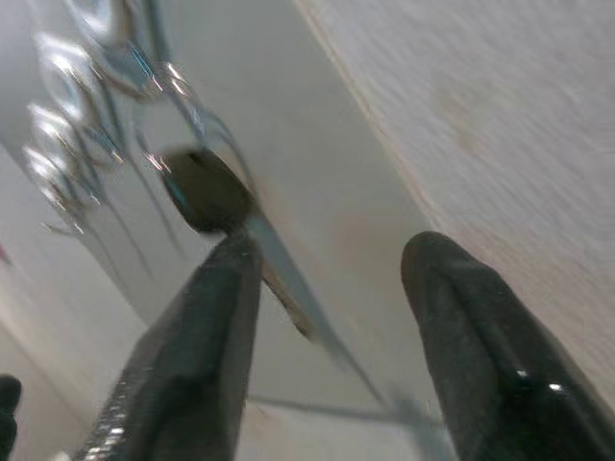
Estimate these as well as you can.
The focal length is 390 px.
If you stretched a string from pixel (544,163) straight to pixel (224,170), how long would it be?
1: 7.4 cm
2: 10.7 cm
2
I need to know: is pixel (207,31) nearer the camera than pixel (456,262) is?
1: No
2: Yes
1
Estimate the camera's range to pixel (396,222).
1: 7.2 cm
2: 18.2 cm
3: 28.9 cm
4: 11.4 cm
4
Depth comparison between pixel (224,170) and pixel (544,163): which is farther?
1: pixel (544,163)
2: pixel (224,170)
2
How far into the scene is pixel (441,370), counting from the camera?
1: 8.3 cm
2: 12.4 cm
1
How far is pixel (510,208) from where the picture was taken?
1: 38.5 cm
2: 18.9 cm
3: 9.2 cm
3
